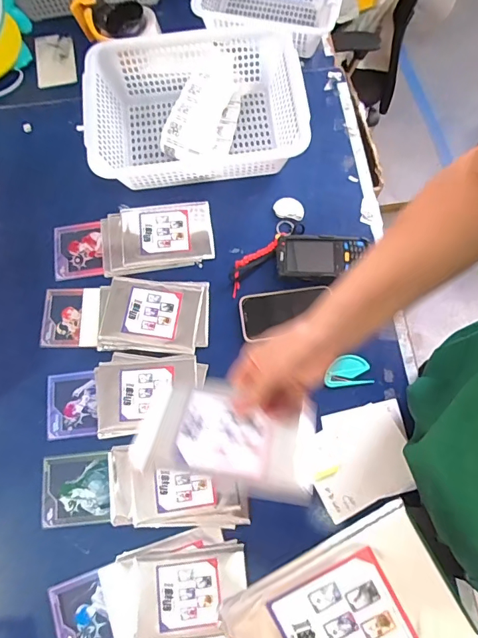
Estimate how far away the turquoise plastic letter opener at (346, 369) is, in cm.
65.6
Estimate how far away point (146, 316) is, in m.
0.675
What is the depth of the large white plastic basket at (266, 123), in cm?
73.3
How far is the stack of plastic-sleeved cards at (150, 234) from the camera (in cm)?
72.0
